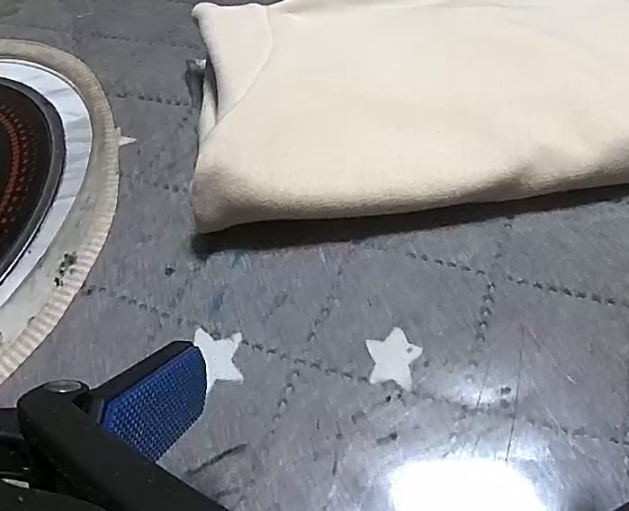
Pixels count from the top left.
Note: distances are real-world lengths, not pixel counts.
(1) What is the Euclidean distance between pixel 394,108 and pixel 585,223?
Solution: approximately 3.5 inches
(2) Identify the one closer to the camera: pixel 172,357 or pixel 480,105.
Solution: pixel 172,357
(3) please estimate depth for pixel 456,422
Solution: approximately 7.7 inches
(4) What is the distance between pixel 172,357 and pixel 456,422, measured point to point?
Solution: approximately 3.9 inches
